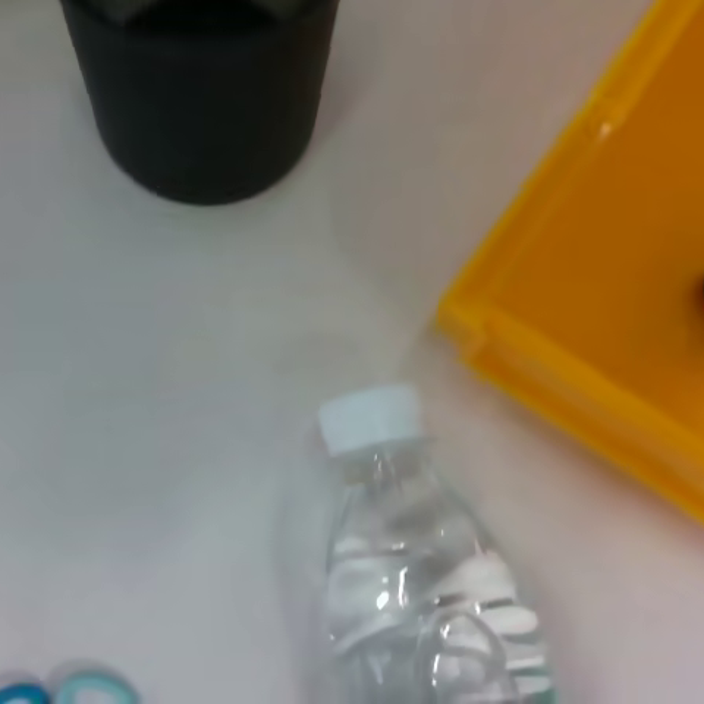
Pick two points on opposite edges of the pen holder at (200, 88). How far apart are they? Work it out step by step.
Physical size ≈ 7.0 cm
Edge pixels: (91, 102), (319, 102)
Apparent size = 319 - 91 = 228 px
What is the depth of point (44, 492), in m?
0.289
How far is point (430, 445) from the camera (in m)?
0.297
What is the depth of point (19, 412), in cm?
29.5
